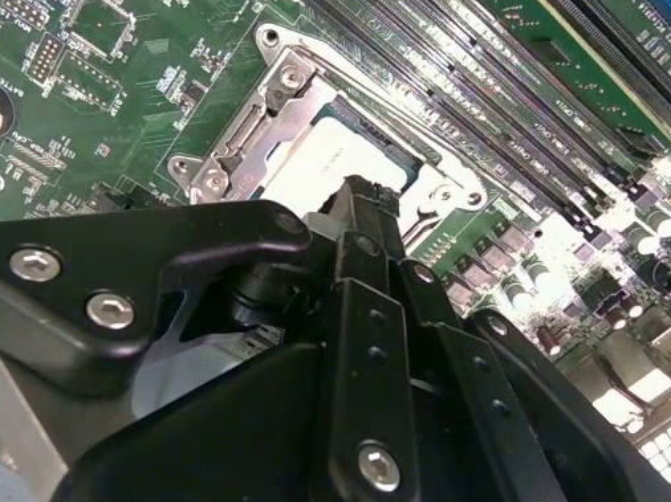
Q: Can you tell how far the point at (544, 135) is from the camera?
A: The photo places the point at (544, 135) at a depth of 18.8 cm.
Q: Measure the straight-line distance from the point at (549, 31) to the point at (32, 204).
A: The distance from the point at (549, 31) to the point at (32, 204) is 18.5 cm.
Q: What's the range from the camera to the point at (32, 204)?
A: Looking through the camera, the point at (32, 204) is about 19.3 cm away.
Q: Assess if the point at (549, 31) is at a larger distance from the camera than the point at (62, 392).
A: yes
